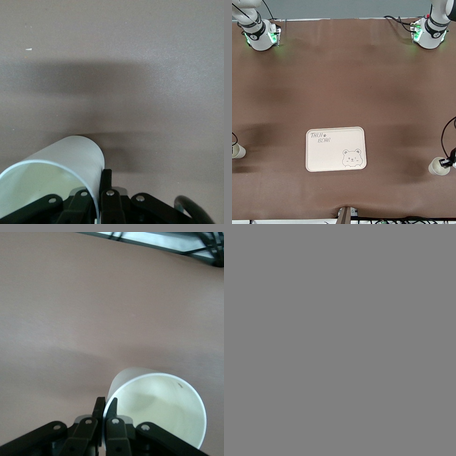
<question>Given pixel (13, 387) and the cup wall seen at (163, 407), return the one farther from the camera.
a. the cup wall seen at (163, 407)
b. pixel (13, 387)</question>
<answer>b. pixel (13, 387)</answer>
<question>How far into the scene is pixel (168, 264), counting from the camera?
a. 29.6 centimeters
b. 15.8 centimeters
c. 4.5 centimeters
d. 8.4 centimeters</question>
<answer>a. 29.6 centimeters</answer>
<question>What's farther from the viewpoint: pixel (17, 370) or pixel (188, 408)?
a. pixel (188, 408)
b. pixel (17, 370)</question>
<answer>b. pixel (17, 370)</answer>
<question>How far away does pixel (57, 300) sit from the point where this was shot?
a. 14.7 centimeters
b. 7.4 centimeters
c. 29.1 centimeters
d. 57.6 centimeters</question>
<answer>c. 29.1 centimeters</answer>
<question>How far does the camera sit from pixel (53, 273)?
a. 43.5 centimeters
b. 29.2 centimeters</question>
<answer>b. 29.2 centimeters</answer>
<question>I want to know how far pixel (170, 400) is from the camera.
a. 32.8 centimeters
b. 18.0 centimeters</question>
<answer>b. 18.0 centimeters</answer>
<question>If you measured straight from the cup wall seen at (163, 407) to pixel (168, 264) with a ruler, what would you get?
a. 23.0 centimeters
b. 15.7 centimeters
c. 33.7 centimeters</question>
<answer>a. 23.0 centimeters</answer>
